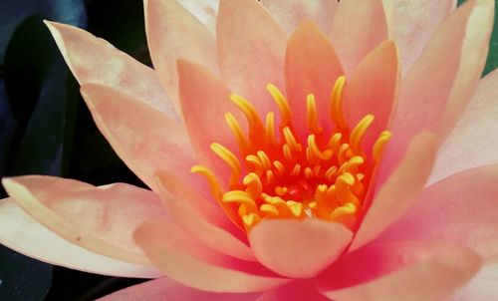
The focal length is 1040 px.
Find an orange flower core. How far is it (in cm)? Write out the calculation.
Location: (296, 165)
Opposite edges: (192, 171), (379, 155)
Apparent span = √((379 - 192)² + (171 - 155)²) = 188 px
Physical span ≈ 4.3 cm
Distance from the camera = focal length × physical span / apparent span = 1040 × 4.3 / 188 = 23.8 cm
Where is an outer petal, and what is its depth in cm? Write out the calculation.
Location: (196, 265)
Opposite edges: (134, 235), (280, 285)
Apparent span = √((280 - 134)² + (285 - 235)²) = 154 px
Physical span ≈ 2.8 cm
Distance from the camera = focal length × physical span / apparent span = 1040 × 2.8 / 154 = 18.9 cm
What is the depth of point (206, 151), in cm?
23.3
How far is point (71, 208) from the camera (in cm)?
21.9
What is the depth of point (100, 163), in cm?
29.9
